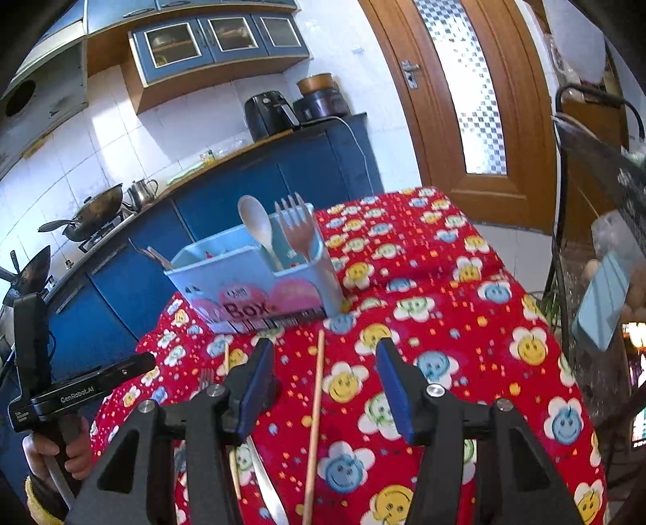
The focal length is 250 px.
From the camera's point of view, is the wooden door seen at column 464, row 101 or the counter seen at column 149, row 206 farther away?
Options: the wooden door | the counter

the wooden door

What distance is the pale spoon seen at column 256, row 226 from the camera at?
Options: 25.8cm | 12.0cm

25.8cm

How do the spot at column 161, row 183 and the chopstick seen at column 316, row 416 compare, which is closer to the camera?
Options: the chopstick seen at column 316, row 416 | the spot at column 161, row 183

the chopstick seen at column 316, row 416

Note to self: check how much farther the spot at column 500, row 190 is from the camera than the spot at column 506, row 149.
Options: 7.7cm | 1.6cm | 16.8cm | 3.5cm

16.8cm

dist the chopstick seen at column 316, row 416 to the wooden door seen at column 464, row 101?
Options: 147.2cm | 253.6cm

147.2cm

